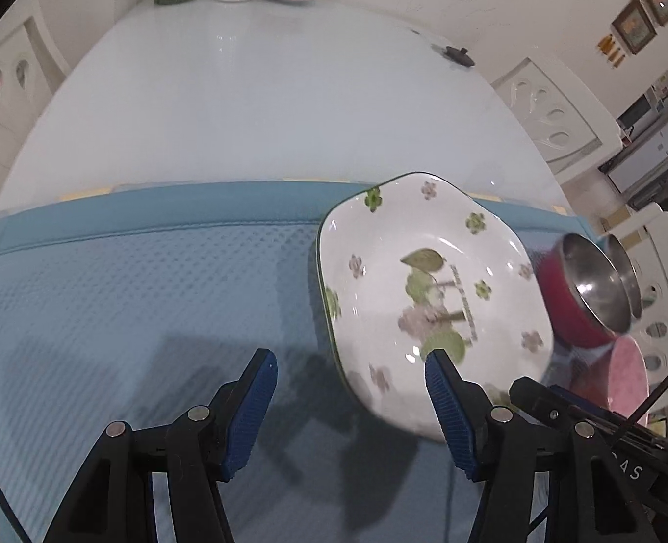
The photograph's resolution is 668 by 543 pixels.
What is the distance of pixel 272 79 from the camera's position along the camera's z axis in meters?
0.28

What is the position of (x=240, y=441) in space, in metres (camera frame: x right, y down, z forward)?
(-0.027, 0.048, 0.073)

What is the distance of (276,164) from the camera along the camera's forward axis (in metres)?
0.23

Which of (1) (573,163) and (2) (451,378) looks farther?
(1) (573,163)

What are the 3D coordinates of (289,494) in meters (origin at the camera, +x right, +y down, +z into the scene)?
(-0.026, 0.120, 0.129)

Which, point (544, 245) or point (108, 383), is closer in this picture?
point (108, 383)

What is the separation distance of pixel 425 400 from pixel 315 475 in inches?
3.15

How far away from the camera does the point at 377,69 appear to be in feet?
1.17

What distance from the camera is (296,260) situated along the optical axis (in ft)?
0.61

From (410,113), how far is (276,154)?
7.63 inches

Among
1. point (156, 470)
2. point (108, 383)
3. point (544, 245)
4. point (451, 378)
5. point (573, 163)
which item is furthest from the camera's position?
point (573, 163)

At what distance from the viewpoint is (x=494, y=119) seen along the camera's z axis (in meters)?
0.42

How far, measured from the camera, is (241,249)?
0.18 m

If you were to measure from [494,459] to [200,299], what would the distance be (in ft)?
0.52

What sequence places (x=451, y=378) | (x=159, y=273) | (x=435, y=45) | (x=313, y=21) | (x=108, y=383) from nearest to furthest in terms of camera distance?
(x=451, y=378) < (x=108, y=383) < (x=159, y=273) < (x=313, y=21) < (x=435, y=45)

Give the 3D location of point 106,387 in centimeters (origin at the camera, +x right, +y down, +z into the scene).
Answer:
(-12.6, 6.2, 12.1)

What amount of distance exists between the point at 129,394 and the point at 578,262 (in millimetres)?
380

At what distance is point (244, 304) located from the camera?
166 mm

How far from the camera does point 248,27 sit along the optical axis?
0.33 meters

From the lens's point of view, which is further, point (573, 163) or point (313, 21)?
point (573, 163)

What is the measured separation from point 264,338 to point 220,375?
0.03m

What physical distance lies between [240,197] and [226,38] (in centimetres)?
30.5

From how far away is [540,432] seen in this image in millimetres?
63
